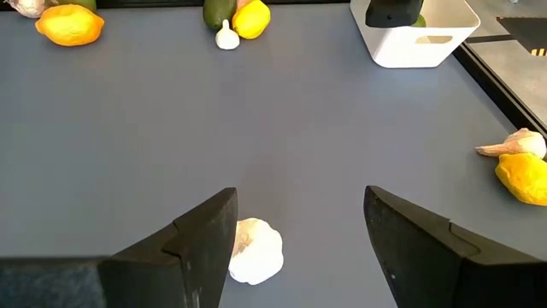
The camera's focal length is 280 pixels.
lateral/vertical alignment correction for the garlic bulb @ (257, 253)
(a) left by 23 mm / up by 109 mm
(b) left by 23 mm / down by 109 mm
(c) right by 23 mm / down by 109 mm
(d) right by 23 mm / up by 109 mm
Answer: b
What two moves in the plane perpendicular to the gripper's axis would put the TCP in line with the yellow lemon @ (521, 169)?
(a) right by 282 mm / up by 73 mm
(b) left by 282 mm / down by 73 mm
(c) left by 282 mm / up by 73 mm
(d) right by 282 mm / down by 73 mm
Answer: d
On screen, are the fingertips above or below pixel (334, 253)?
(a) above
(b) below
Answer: a
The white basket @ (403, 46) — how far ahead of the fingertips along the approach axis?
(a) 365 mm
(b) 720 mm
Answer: a
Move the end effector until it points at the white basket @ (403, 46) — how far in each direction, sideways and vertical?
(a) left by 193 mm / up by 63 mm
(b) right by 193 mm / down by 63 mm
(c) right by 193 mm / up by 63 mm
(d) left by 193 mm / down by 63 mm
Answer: c
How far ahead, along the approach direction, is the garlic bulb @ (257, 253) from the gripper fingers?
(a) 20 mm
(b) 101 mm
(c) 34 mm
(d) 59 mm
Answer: b
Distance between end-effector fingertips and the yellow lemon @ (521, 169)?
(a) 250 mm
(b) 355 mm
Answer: b
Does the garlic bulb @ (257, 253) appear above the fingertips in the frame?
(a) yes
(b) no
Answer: b
